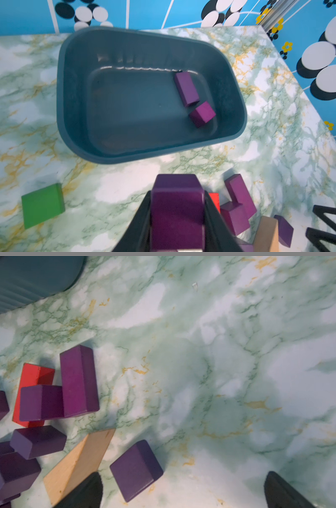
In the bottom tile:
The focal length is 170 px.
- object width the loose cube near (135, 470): 34mm
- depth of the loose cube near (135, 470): 124mm
